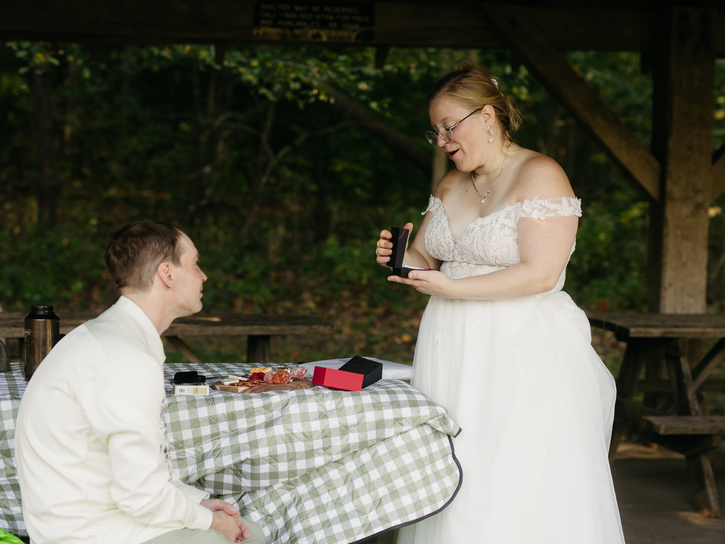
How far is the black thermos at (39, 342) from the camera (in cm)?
258.0
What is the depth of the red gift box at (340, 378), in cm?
245.5
